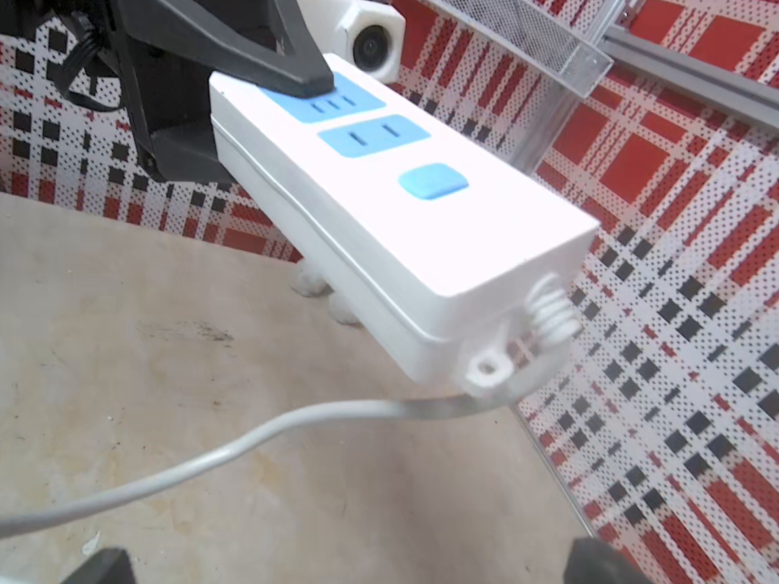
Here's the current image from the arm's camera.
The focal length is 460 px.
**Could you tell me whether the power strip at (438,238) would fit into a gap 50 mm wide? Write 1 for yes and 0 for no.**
0

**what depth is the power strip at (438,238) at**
roughly 10.7 cm

